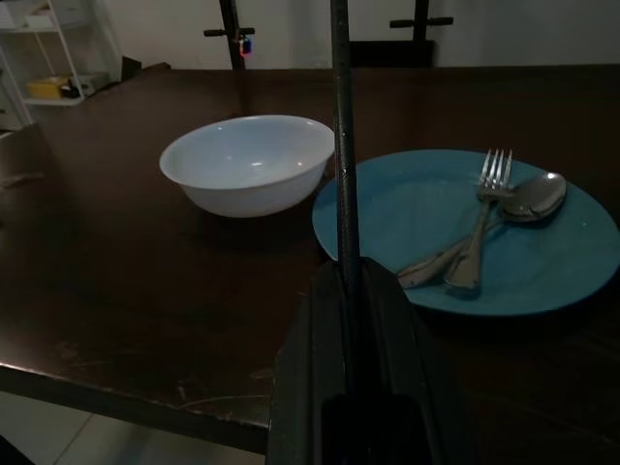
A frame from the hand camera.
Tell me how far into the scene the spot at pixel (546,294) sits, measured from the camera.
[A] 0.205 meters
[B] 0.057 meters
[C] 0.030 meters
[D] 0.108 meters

A

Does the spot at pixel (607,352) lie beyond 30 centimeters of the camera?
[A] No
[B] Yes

A

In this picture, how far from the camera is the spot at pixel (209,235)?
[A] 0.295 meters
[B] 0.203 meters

A

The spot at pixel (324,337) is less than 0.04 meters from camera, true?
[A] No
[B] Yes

A

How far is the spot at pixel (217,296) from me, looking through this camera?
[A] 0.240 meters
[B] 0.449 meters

A

